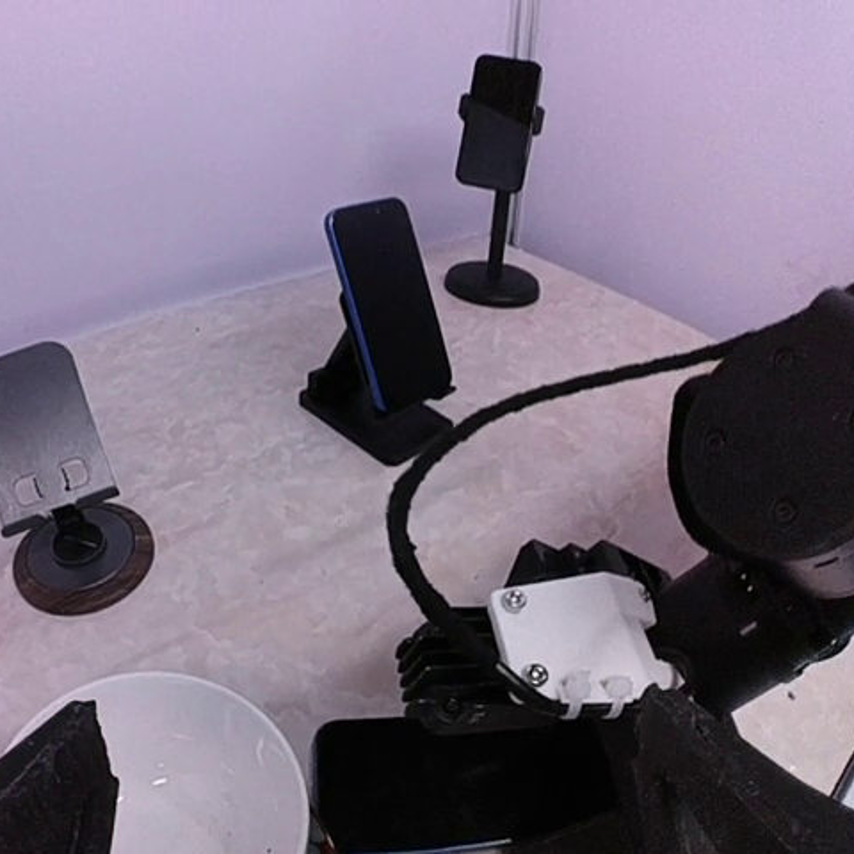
The black stand located at (337, 395) — depth? (Unit: m) Answer in JSON. -> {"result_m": 0.508}
Let me know the depth of the phone located at (401, 346). (Unit: m) Answer in JSON. -> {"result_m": 0.434}
How long do you think the phone located at (401, 346) is? (Unit: m) Answer in JSON. -> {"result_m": 0.143}
